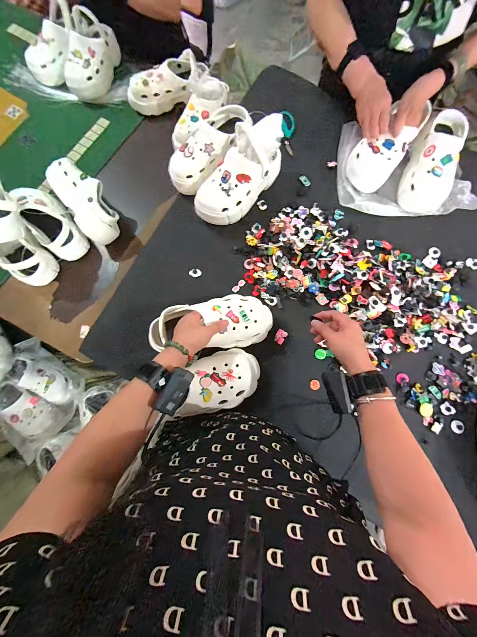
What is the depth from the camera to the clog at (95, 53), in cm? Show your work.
Edge pixels: (90, 11), (79, 100)
Physical size across the line of sight ≈ 29.3 cm
Apparent size = √((90 − 79)² + (100 − 11)²) = 90 px
Focal length ≈ 240 px
Distance from the camera = focal length × physical size / apparent size = 240 × 29.3 / 90 = 78.1 cm
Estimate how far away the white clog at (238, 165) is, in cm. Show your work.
Edge pixels: (280, 113), (213, 225)
Physical size across the line of sight ≈ 32.1 cm
Apparent size = √((280 − 213)² + (225 − 113)²) = 131 px
Distance from the camera = focal length × physical size / apparent size = 240 × 32.1 / 131 = 58.8 cm
